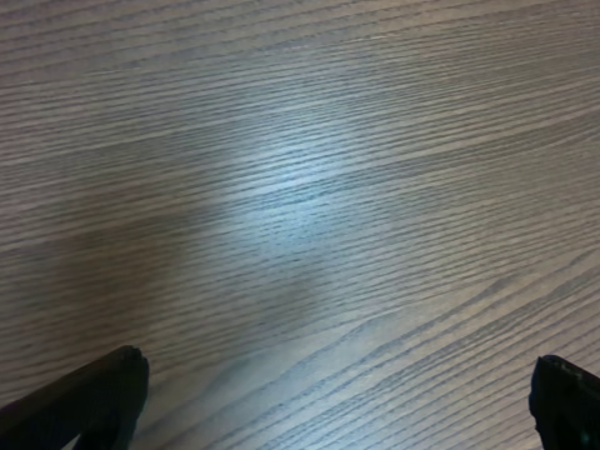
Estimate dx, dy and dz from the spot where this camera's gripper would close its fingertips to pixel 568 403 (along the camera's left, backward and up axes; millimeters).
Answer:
(-45, 19, -2)

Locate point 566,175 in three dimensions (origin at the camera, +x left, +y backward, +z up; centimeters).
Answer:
(-19.4, -27.5, 3.6)

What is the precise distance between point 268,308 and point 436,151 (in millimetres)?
146

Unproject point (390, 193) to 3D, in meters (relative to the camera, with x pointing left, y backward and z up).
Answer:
(-0.058, -0.254, 0.020)

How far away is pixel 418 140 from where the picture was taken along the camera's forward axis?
25.6 cm

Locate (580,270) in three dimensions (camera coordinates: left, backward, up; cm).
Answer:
(-20.8, -27.9, -3.4)

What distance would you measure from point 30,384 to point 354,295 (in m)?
0.180

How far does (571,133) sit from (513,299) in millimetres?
129

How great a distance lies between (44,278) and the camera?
22.5 cm

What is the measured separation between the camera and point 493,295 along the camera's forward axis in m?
0.268

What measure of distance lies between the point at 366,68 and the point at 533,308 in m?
0.202

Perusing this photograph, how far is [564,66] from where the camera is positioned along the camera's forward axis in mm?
273

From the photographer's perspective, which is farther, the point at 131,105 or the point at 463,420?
the point at 463,420

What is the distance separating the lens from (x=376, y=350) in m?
0.255

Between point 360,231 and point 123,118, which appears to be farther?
point 360,231

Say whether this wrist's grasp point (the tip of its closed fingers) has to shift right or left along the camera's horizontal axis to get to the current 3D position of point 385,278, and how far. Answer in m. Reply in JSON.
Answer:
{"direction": "right", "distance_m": 0.046}

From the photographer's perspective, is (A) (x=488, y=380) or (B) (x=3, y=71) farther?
(A) (x=488, y=380)

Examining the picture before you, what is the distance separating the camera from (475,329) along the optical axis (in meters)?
0.266

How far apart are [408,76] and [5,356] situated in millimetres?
275

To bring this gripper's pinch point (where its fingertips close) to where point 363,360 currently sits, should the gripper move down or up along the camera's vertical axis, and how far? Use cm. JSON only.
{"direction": "down", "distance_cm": 5.2}

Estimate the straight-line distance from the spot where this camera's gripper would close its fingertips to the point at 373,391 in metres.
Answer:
0.180

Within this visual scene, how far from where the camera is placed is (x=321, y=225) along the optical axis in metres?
0.247

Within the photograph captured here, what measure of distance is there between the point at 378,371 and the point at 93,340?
0.166 meters

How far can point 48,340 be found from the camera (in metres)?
0.226

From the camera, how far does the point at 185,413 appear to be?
0.779ft
